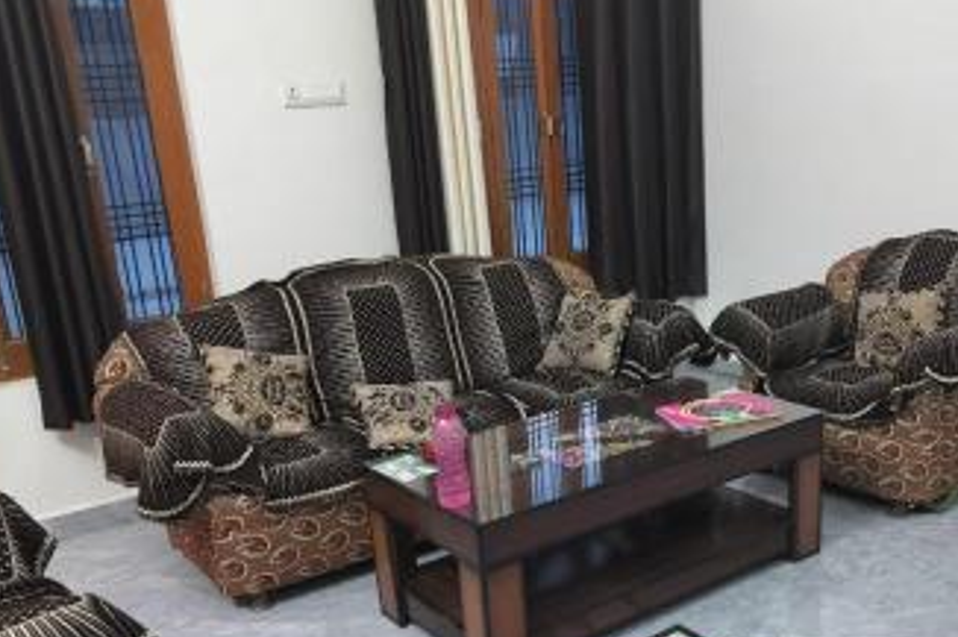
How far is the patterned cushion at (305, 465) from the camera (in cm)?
313.5
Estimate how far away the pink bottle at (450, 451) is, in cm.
265.4
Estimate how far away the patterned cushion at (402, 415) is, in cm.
342.3
